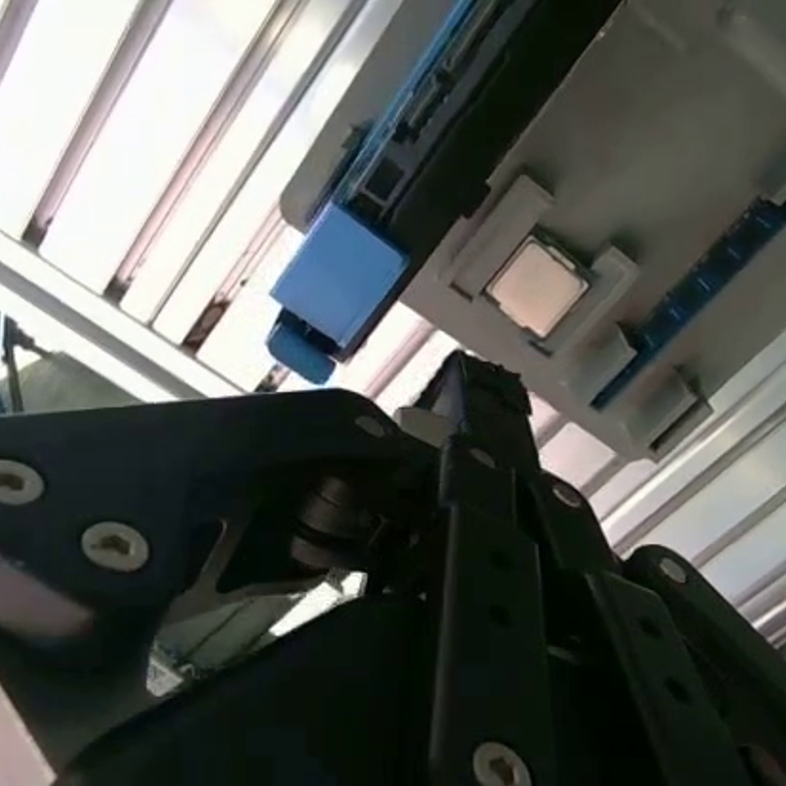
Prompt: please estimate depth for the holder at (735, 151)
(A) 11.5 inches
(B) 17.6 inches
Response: A

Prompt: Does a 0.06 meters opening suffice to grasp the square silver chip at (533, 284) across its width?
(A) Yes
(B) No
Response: A

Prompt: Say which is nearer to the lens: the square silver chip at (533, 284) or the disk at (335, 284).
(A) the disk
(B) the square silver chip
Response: A

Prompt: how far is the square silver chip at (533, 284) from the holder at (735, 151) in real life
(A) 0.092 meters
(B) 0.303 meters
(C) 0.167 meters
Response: A

